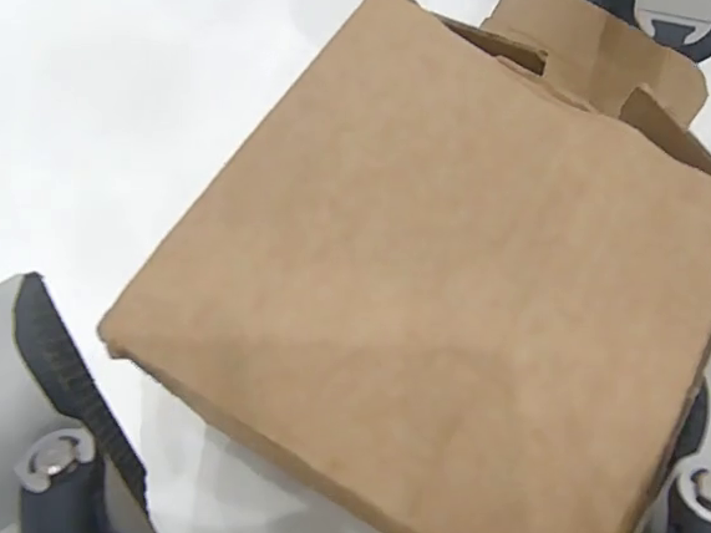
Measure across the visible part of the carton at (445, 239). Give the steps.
Real span ~ 8.2 cm
Edge pixels: (260, 123), (694, 396)
Apparent span = sqrt((694 - 260)**2 + (396 - 123)**2) = 513 px
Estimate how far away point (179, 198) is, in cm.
17.8
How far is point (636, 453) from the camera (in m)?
0.089
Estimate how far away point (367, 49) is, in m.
0.104
